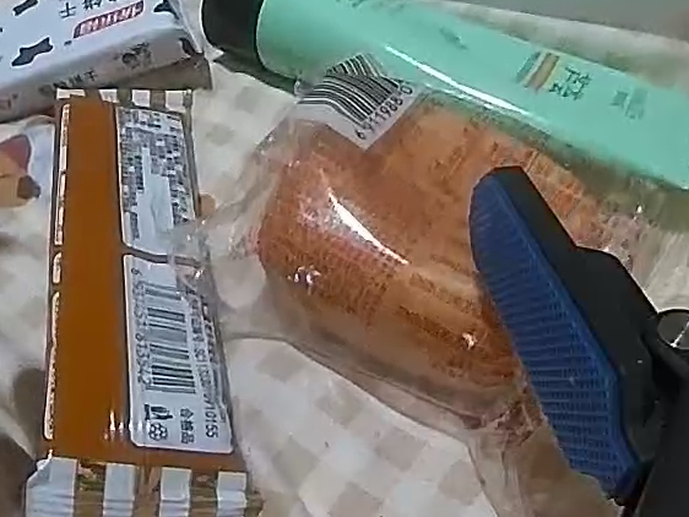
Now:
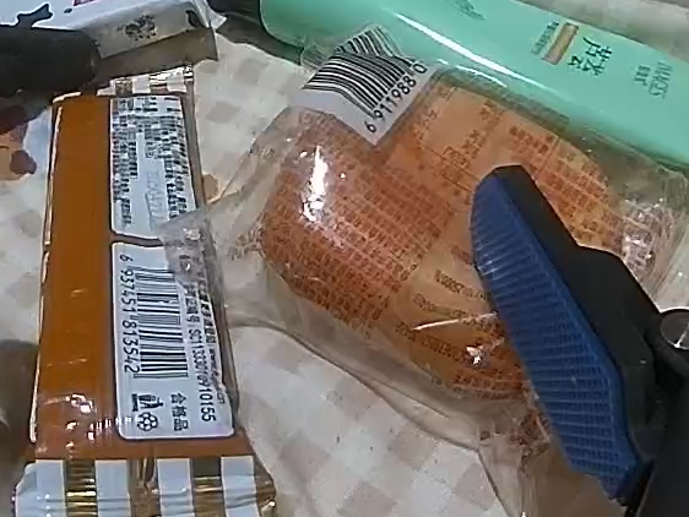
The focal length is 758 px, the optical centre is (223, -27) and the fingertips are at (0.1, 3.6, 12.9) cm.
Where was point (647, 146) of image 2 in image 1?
[625, 163]
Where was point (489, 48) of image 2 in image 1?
[473, 75]
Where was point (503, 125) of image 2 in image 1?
[484, 142]
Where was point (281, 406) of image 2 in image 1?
[274, 413]
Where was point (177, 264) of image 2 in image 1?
[182, 282]
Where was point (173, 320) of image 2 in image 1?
[180, 337]
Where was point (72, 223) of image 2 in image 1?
[82, 236]
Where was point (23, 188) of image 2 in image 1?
[29, 212]
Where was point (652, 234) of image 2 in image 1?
[631, 245]
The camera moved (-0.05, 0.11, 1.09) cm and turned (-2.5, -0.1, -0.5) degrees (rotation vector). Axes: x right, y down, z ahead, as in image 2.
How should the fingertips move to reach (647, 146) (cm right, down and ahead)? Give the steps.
In image 1: (625, 163)
Lens distortion: too large to triangulate
Depth by eye ≈ 13.8 cm
Right of the camera ≈ 8.9 cm
Down from the camera ≈ 3.6 cm
From the fingertips = (right, down, depth) − fingertips = (8.9, 3.6, 13.8) − (0.1, 3.6, 12.9) = (8.8, 0.0, 0.9) cm
Would the fingertips close on that exact spot? no
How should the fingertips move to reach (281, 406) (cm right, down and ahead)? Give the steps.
In image 1: (274, 413)
Lens distortion: too large to triangulate
Depth by eye ≈ 11.3 cm
Right of the camera ≈ 1.0 cm
Down from the camera ≈ 7.3 cm
From the fingertips = (right, down, depth) − fingertips = (1.0, 7.3, 11.3) − (0.1, 3.6, 12.9) = (0.9, 3.7, -1.6) cm
Would the fingertips close on that exact spot? no
